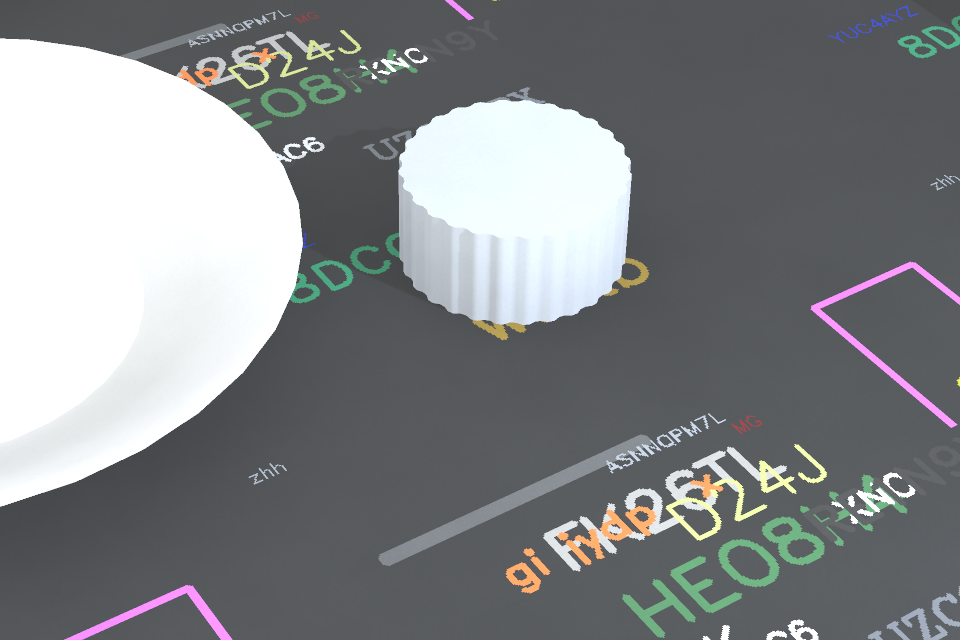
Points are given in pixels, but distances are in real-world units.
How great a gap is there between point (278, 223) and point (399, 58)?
0.371 feet

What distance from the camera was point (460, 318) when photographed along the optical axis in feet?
1.738

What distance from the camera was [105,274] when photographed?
0.534 meters

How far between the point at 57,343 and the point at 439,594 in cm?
12.1

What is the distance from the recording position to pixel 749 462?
1.615 feet

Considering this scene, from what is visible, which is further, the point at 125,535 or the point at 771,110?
the point at 771,110

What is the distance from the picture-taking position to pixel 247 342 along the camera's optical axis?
1.595 feet

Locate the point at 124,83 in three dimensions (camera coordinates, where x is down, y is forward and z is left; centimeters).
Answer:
(-6.3, 56.8, 9.5)

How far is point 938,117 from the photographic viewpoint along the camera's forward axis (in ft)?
1.966

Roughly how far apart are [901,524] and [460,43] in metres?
0.218

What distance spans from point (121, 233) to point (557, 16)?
0.530 ft

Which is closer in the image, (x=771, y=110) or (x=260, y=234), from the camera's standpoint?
(x=260, y=234)

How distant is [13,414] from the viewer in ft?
1.623

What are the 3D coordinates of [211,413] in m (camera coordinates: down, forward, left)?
(0.022, 0.502, 0.063)

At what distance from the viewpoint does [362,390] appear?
0.509 meters

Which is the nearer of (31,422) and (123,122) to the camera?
(31,422)

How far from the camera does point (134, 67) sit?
1.867 feet

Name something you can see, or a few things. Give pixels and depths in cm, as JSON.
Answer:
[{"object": "cap", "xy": [513, 211], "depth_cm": 51.8}]
